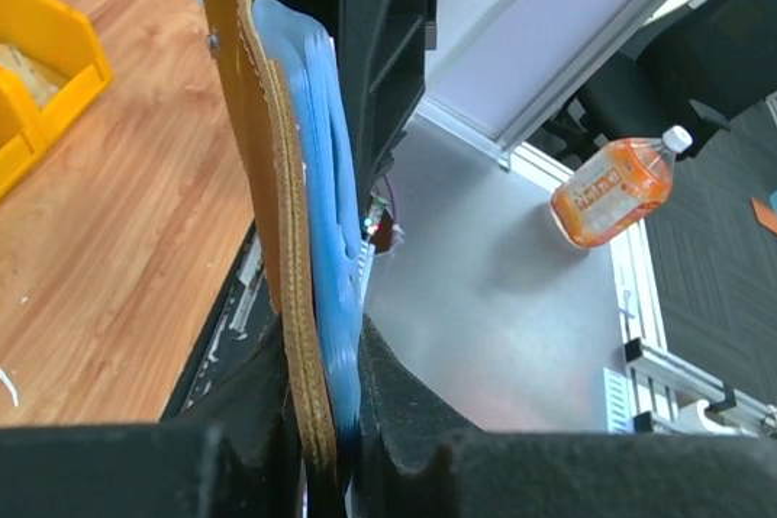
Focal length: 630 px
Operator: If a person carried the brown leather to the orange bottle, would they be moving it farther from the camera or closer to the camera?
A) closer
B) farther
Robot: B)
Operator: Can you tell me if the orange bottle is too wide for a gripper that opens to 17 centimeters?
A) No
B) Yes
Robot: A)
Operator: What horizontal direction, left or right, takes the brown leather to the orange bottle in this picture?
A) right
B) left
Robot: A)
